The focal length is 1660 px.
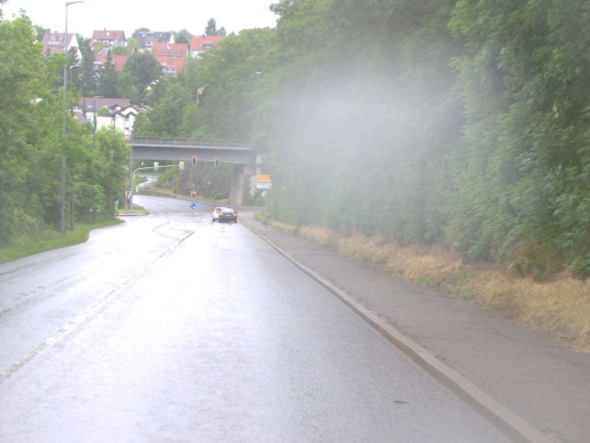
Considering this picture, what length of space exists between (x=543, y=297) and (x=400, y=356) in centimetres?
762

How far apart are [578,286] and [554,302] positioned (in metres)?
0.64

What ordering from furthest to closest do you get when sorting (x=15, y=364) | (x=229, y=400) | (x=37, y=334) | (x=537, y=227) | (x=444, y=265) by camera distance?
1. (x=444, y=265)
2. (x=537, y=227)
3. (x=37, y=334)
4. (x=15, y=364)
5. (x=229, y=400)

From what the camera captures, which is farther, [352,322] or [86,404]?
[352,322]

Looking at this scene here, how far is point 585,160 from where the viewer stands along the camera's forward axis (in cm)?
2545

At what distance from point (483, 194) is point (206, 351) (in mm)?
15154

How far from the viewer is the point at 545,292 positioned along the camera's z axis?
24.5 meters

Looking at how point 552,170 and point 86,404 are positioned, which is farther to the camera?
point 552,170

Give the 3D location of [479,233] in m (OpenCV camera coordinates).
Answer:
(3.60, 0.23, 32.62)

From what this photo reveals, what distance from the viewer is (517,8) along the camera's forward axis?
97.2 ft

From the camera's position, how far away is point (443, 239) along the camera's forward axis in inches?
1666

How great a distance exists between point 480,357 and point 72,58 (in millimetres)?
52584

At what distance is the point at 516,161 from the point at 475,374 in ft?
50.1

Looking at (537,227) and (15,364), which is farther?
(537,227)

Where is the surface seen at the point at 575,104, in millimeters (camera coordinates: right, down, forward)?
(4350, -1805, 25983)

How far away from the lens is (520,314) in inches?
952

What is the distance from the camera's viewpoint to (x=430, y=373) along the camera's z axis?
15.1 m

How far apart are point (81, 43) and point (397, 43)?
26.6m

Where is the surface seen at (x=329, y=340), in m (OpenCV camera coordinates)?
(0.39, 1.36, 19.12)

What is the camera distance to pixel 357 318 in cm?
2224

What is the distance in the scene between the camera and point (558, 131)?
83.6ft

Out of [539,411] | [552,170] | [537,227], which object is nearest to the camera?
[539,411]

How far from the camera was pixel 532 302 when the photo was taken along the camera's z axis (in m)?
24.2
